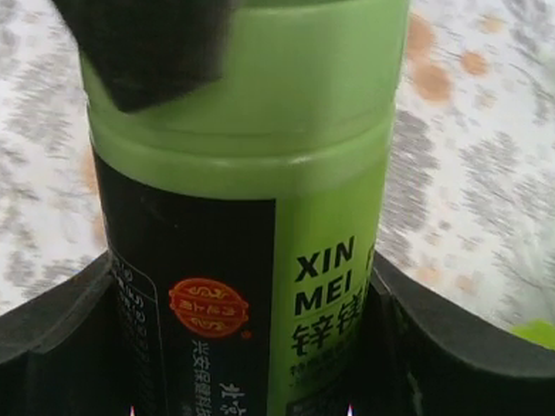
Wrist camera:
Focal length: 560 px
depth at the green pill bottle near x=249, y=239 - 0.079m
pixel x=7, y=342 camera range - 0.077m
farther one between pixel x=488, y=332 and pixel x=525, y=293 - pixel x=525, y=293
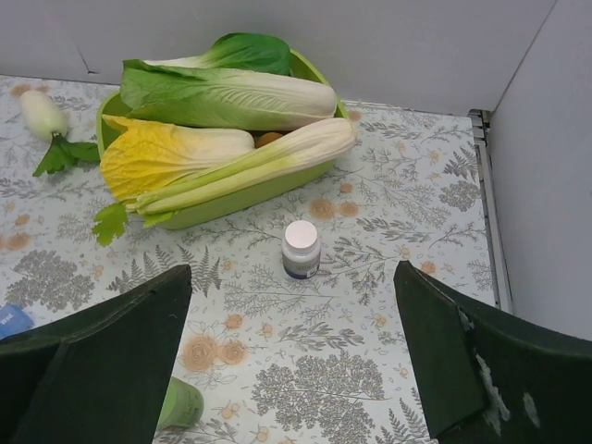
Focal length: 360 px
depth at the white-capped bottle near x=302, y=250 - 0.429m
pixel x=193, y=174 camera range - 0.467m
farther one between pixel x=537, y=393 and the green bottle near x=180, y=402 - the green bottle near x=180, y=402
